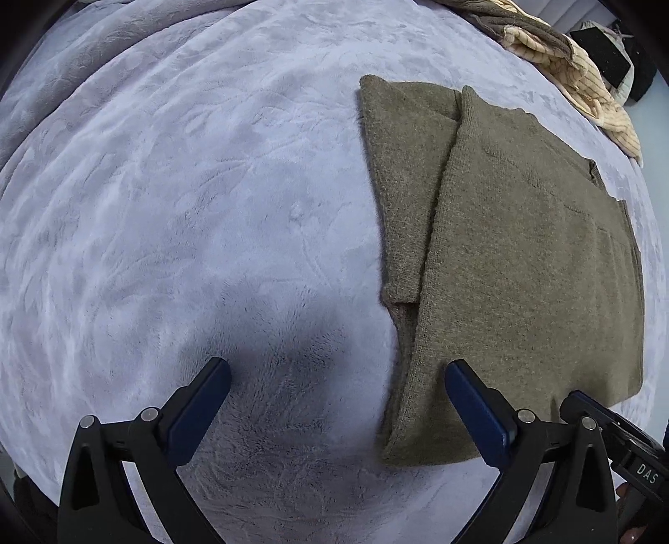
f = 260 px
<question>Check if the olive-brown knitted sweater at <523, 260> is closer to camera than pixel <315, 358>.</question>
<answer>No</answer>
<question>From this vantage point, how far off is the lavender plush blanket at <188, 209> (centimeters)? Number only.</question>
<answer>12.1</answer>
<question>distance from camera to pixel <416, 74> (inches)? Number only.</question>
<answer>6.4</answer>
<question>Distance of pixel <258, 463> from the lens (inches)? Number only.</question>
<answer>4.1</answer>
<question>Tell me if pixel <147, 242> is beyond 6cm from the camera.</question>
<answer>Yes</answer>
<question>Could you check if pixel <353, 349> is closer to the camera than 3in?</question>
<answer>No</answer>
